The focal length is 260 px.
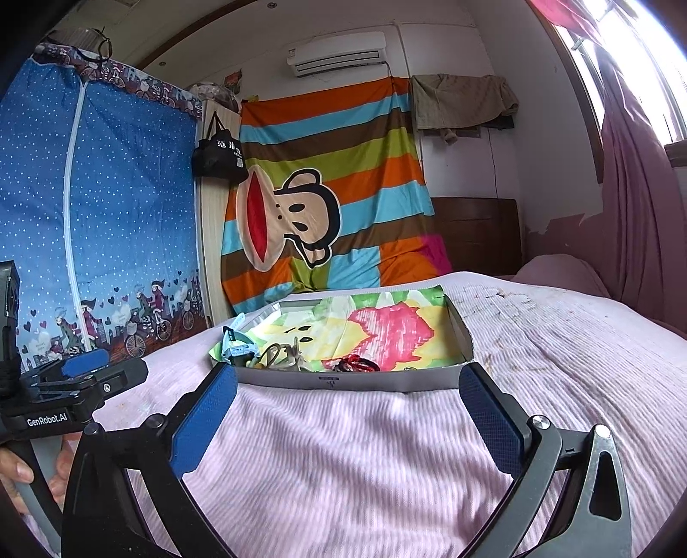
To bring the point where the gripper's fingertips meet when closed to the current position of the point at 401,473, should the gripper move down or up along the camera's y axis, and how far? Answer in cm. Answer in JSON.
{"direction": "down", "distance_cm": 10.2}

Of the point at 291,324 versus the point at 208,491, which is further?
the point at 291,324

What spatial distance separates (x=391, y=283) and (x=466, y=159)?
1.056 m

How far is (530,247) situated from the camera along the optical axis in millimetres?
1387

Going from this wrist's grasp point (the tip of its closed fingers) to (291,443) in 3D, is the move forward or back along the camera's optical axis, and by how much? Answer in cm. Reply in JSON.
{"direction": "forward", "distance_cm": 7.6}

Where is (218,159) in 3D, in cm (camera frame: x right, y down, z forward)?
(-64.6, -66.5, 111.9)

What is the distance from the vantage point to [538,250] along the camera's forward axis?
1285 mm

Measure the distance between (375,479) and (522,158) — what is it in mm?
1904

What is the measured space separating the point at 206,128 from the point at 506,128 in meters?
1.954

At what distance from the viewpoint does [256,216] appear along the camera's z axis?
1452 millimetres

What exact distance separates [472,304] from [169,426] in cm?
47.6

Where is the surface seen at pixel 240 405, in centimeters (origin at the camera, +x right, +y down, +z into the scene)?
(-11.7, 13.0, 25.9)

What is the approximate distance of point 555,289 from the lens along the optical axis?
416 millimetres

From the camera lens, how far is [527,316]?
0.340 metres

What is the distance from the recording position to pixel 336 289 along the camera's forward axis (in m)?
1.301

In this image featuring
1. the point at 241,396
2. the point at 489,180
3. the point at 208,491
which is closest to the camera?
the point at 208,491

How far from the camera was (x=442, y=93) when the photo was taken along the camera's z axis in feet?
4.360

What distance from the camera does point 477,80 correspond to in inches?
48.68

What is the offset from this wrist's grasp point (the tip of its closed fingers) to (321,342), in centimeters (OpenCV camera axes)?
(-3.9, 4.8, 28.5)

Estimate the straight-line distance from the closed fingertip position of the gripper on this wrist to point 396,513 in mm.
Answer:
123

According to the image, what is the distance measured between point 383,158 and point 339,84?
2.634ft

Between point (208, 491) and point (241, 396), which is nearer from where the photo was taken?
point (208, 491)

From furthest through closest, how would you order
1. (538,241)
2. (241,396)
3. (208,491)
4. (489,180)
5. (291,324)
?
1. (489,180)
2. (538,241)
3. (291,324)
4. (241,396)
5. (208,491)

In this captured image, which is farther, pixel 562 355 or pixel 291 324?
pixel 291 324

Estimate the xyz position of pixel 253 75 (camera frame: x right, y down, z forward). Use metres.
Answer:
(-0.838, -1.958, 1.706)

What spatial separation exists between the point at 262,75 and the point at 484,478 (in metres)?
2.703

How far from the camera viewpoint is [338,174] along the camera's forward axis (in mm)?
1576
